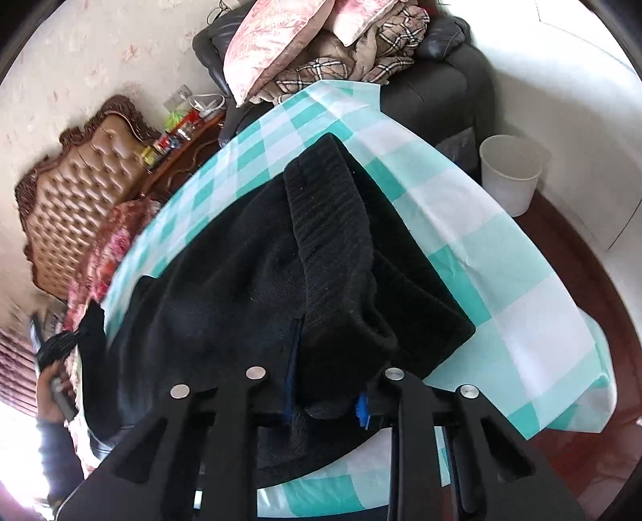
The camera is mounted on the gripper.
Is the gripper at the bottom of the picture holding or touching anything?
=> It seems to be touching the black fabric
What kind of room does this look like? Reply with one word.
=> Bedroom
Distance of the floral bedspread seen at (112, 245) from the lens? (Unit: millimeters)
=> 914
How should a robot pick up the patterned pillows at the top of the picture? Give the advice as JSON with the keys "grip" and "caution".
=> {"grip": "pinch a corner or edge of one pillow and lift slowly", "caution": "avoid dragging the checked blanket along with it"}
